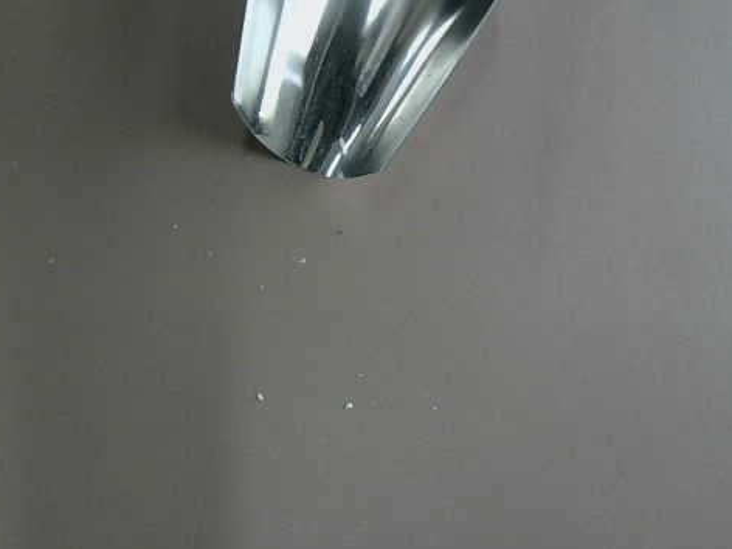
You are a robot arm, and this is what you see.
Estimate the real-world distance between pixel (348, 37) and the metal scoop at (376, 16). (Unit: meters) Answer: 0.014
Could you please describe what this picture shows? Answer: The picture shows a shiny, curved metal scoop-like object extending from the top edge over a flat brownish-grey surface with a few tiny pale crumbs scattered on it.
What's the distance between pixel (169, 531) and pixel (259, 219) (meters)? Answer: 0.143
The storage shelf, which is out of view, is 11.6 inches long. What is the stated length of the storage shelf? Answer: 11.6 inches
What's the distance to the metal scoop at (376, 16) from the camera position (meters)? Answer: 0.285
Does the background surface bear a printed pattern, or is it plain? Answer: The surface is plain, with no printed pattern.
